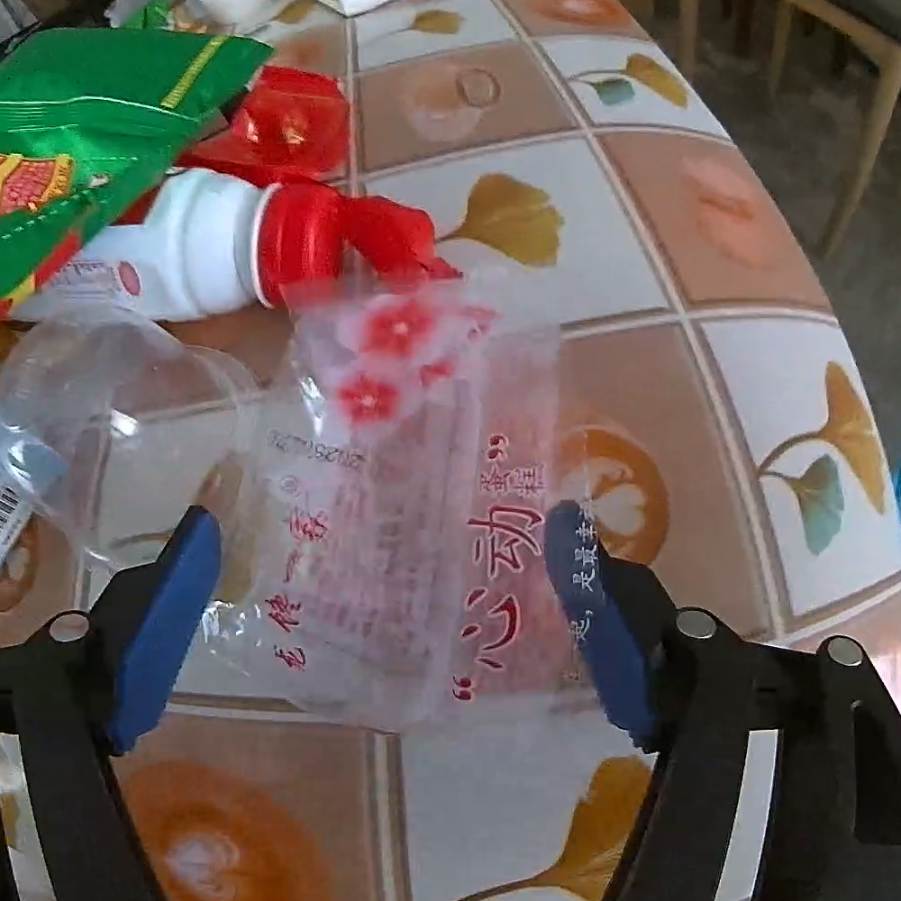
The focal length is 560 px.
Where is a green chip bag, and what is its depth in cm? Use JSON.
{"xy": [85, 115], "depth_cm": 16.6}
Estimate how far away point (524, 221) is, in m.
0.199
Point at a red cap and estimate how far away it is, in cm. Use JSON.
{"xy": [300, 230], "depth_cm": 16.6}
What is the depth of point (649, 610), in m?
0.078
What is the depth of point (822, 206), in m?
0.710
